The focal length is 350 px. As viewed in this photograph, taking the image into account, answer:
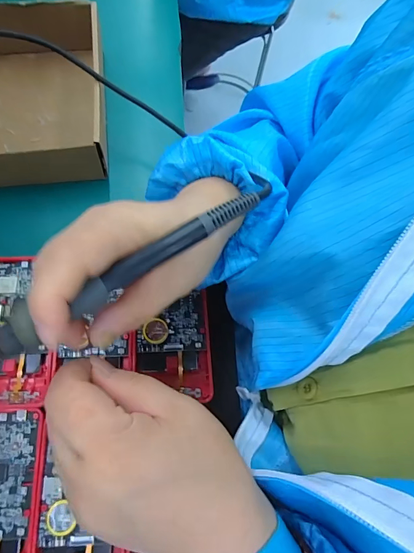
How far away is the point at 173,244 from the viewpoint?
0.582ft

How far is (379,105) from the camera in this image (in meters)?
0.212

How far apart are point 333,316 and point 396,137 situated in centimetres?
9.8

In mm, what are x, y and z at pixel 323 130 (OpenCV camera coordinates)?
(80, -103, 254)

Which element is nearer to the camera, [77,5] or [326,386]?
[326,386]

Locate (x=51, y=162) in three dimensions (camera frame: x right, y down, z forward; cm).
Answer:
(-14.4, -10.5, 30.6)

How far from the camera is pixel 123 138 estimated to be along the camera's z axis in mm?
398

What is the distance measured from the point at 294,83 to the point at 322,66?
0.023m

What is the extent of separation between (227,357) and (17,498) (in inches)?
7.37

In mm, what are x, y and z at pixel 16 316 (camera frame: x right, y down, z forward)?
(-90, 19, 158)

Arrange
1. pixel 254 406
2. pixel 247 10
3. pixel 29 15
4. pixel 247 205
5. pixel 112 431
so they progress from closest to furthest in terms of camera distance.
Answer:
1. pixel 112 431
2. pixel 247 205
3. pixel 254 406
4. pixel 29 15
5. pixel 247 10

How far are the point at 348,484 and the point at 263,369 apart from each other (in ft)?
0.265

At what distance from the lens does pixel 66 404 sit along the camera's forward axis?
15.2 centimetres

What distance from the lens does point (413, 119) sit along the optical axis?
0.606ft

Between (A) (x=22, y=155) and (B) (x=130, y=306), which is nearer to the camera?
(B) (x=130, y=306)

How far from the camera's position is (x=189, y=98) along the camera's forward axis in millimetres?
1251

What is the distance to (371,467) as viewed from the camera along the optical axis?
18.3 centimetres

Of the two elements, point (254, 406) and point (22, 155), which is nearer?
point (254, 406)

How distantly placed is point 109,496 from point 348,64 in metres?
0.289

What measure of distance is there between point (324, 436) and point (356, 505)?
0.059 m

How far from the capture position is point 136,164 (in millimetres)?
417

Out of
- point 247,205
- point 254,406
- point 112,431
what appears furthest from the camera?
point 254,406

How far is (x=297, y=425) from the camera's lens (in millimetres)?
215
